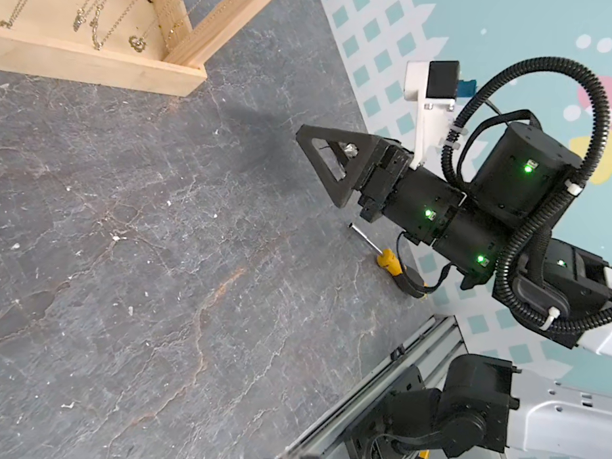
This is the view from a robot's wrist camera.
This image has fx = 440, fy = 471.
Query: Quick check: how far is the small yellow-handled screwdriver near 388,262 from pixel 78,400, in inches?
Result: I'd say 18 inches.
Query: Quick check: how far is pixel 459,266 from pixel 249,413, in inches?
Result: I'd say 9 inches.
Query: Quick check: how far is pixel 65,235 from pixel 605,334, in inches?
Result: I'd say 17 inches.
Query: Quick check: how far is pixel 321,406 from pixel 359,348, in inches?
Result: I'd say 4 inches.
